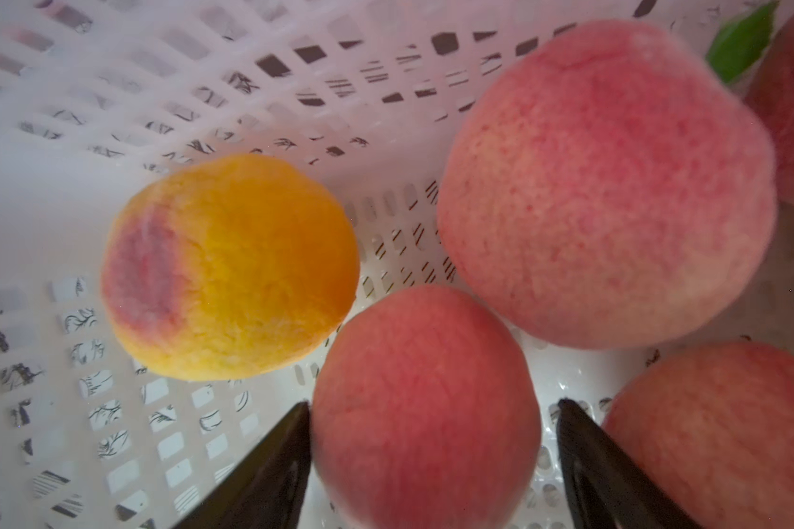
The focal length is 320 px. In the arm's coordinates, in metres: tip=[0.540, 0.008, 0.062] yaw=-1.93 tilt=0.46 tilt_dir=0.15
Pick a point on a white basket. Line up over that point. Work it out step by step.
White basket: pixel (124, 89)
Where the gripper would land: (436, 421)
Offset right in the image ~ -0.075 m
Offset up in the image ~ 0.086 m
Image right, in the arm's axes = (cos(yaw), sin(yaw)) = (cos(-1.93), sin(-1.93)) = (-0.352, -0.936)
Image up, in the arm's axes = (-sin(yaw), cos(yaw)) = (0.936, -0.352)
Move = offset right * image right + offset up * image up = -0.075 * (-0.352, -0.936) + 0.086 * (0.936, -0.352) = (0.107, 0.040) m
New position = tip + move = (0.540, 0.008) + (0.107, 0.040) = (0.647, 0.048) m
Distance to move = sqrt(0.107**2 + 0.040**2) = 0.114 m
Lined up before the move (within 0.02 m)? 0.114 >= 0.02, so no
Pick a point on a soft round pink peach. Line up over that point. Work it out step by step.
Soft round pink peach: pixel (740, 431)
Where the gripper would land: (436, 421)
Offset right in the image ~ 0.069 m
Offset up in the image ~ 0.015 m, after correcting for the viewing angle (in raw pixels, the point is below the landing spot)
Image right, in the arm's axes = (cos(yaw), sin(yaw)) = (cos(-1.93), sin(-1.93)) = (-0.352, -0.936)
Image up, in the arm's axes = (-sin(yaw), cos(yaw)) = (0.936, -0.352)
Move = offset right * image right + offset up * image up = 0.069 * (-0.352, -0.936) + 0.015 * (0.936, -0.352) = (-0.010, -0.070) m
New position = tip + move = (0.540, 0.008) + (-0.010, -0.070) = (0.530, -0.062) m
Distance to move = sqrt((-0.010)**2 + (-0.070)**2) = 0.071 m
Lined up before the move (within 0.02 m)? 0.071 >= 0.02, so no
